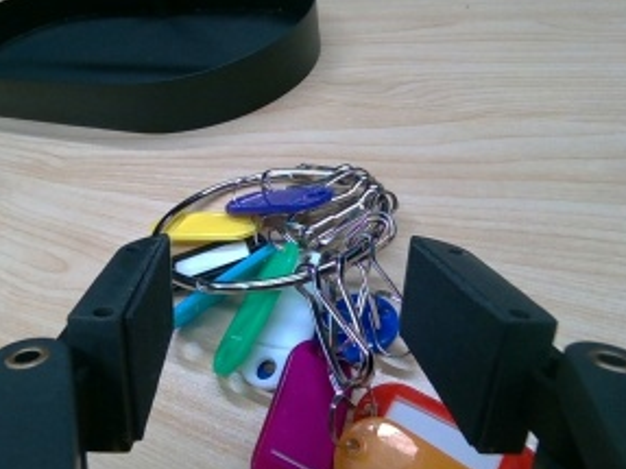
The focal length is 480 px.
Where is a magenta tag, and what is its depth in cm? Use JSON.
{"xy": [293, 450], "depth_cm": 11.9}
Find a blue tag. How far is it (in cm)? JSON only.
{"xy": [293, 199], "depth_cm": 18.2}
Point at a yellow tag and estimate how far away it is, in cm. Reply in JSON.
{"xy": [197, 227], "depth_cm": 18.9}
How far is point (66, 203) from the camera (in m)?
0.230
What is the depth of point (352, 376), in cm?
12.6
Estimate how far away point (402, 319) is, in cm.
11.4
